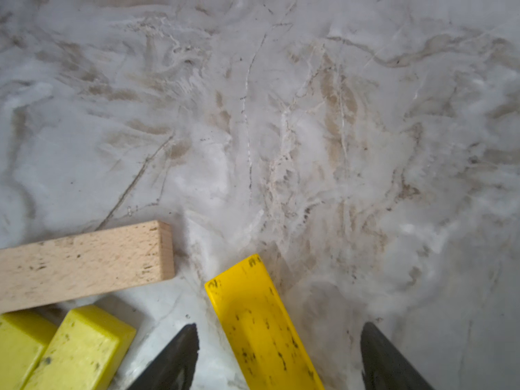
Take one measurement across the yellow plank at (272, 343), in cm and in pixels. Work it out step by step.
Actual size ≈ 3.0 cm
Opposite edges: (237, 361), (296, 332)
Apparent size = sqrt((296 - 237)^2 + (361 - 332)^2) = 66 px
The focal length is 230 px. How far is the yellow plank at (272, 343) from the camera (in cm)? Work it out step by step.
Depth = focal length * actual size / apparent size = 230 * 3.0 / 66 = 10.5 cm
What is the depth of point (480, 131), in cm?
14.5
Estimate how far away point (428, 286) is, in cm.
12.8
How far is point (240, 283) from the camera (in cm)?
11.3
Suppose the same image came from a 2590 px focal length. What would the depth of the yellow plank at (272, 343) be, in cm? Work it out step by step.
Depth = focal length * actual size / apparent size = 2590 * 3.0 / 66 = 117.7 cm
